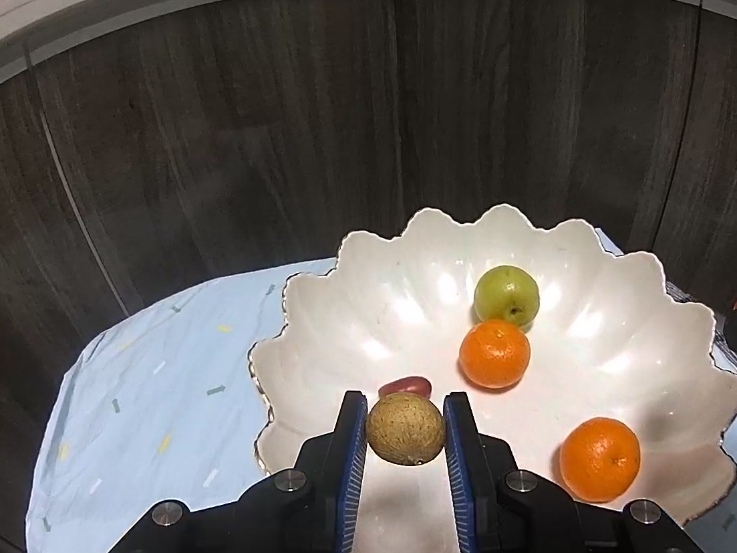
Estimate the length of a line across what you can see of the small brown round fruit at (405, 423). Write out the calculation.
True size ≈ 2.1 cm
Edge pixels: (405, 392), (405, 465)
Apparent size = 465 − 392 = 73 px
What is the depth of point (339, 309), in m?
0.278
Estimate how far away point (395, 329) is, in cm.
29.8
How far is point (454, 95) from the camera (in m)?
0.477
